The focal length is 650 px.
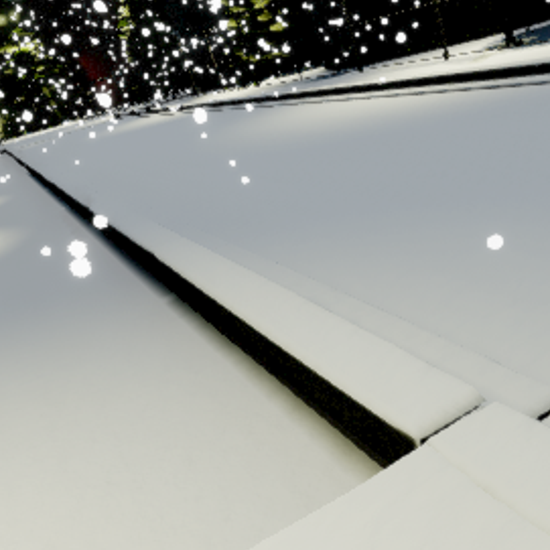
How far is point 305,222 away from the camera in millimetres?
6888

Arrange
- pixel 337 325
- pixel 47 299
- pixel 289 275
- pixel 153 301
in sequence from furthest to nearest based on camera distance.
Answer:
1. pixel 47 299
2. pixel 153 301
3. pixel 289 275
4. pixel 337 325

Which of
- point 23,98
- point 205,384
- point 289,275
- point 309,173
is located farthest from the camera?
point 23,98

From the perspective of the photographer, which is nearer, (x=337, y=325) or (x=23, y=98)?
(x=337, y=325)

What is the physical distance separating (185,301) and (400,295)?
90.0 inches

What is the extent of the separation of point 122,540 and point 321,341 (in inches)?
52.5

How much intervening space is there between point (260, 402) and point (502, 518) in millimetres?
2321

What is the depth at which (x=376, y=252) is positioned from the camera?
5234 millimetres

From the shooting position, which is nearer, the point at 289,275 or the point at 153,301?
the point at 289,275

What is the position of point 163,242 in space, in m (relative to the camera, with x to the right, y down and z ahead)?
(-1.01, -0.27, 6.59)

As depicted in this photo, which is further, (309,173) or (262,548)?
(309,173)

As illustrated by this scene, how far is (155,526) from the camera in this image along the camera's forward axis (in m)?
3.14

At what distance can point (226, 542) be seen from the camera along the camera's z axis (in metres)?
2.84

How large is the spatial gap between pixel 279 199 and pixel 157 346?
3.39 m

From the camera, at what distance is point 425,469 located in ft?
6.85

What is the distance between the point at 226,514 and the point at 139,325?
129 inches

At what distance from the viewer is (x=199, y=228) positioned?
8.15m

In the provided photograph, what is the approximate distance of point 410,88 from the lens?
15.0m

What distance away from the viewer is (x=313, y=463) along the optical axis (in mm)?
3168

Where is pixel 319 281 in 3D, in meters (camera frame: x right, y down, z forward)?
(0.37, 0.06, 5.02)

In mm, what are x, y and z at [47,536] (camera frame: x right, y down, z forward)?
(-1115, 1328, 3368)

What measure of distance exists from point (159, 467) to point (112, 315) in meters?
3.25

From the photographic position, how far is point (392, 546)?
5.97 ft
